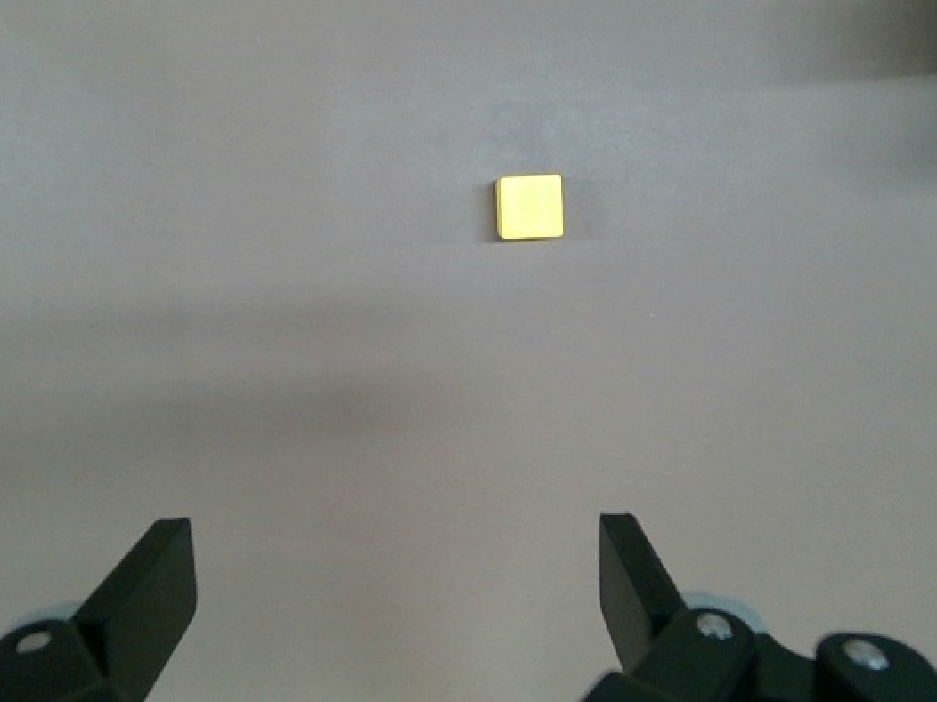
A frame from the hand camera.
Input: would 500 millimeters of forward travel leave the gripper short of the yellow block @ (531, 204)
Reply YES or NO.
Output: NO.
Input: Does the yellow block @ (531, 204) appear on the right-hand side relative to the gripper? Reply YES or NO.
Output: YES.
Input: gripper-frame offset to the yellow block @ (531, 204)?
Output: Right by 86 millimeters, up by 72 millimeters, forward by 401 millimeters.
